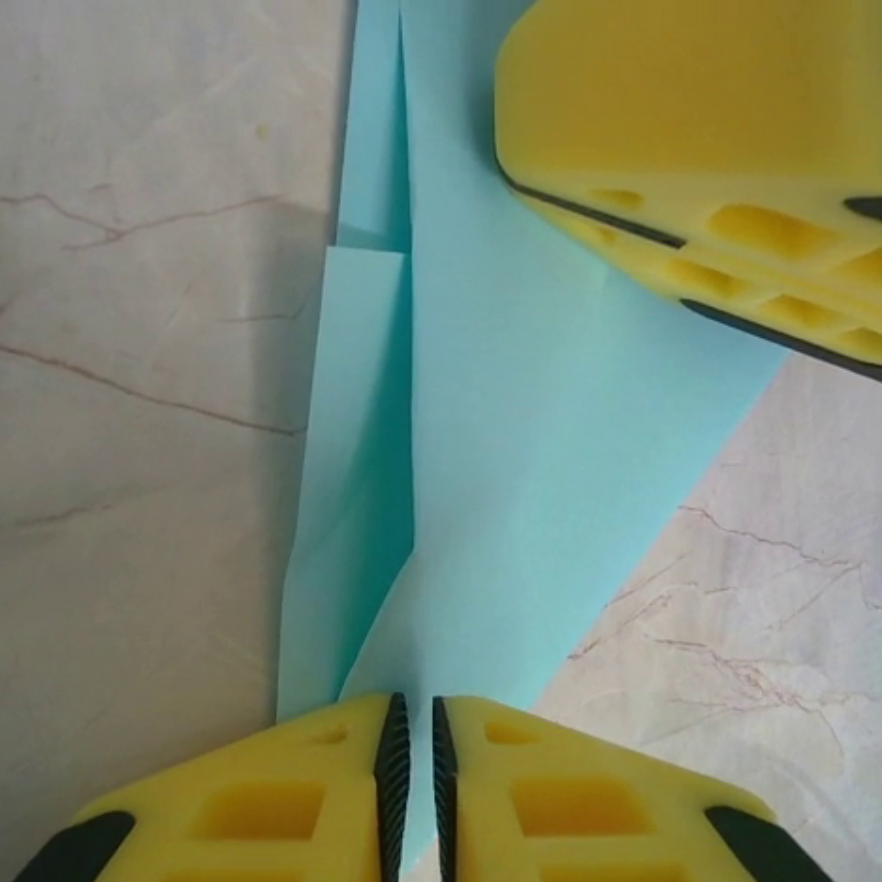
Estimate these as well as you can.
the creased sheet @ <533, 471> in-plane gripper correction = right 0.02 meters; up 0.03 meters
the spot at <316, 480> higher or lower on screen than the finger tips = higher
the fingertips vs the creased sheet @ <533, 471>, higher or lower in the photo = lower
